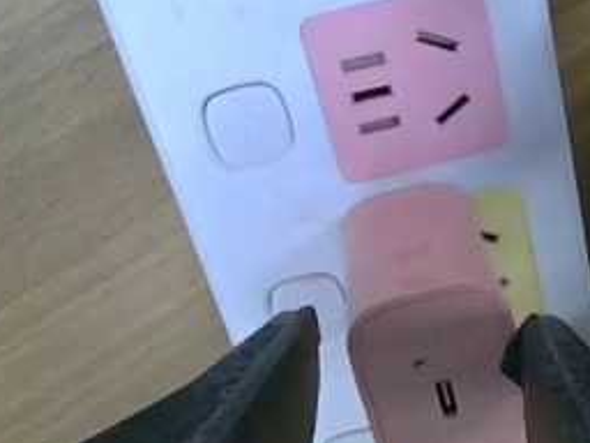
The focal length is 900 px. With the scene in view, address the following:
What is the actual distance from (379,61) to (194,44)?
0.109 ft

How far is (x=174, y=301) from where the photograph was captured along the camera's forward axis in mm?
226

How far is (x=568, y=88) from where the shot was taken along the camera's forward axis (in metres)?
0.199

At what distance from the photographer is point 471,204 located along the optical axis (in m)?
0.176

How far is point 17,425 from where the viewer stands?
0.243 m

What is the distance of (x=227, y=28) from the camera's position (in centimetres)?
16.6

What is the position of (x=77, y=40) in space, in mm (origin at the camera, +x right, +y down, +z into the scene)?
(-44, -38, 199)

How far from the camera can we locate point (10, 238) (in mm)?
219

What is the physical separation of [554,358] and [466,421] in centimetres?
4.4

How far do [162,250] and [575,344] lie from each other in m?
0.122

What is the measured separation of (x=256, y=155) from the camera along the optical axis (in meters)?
0.176

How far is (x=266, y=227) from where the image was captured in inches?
7.25

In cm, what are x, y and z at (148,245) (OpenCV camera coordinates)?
(-3.3, 0.6, 21.9)

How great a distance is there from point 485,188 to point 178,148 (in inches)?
2.35

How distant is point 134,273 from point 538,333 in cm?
12.1

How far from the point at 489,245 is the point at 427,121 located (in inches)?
1.22

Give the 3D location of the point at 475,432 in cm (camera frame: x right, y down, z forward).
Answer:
(3.2, 3.7, 15.4)

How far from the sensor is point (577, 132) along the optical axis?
0.668ft
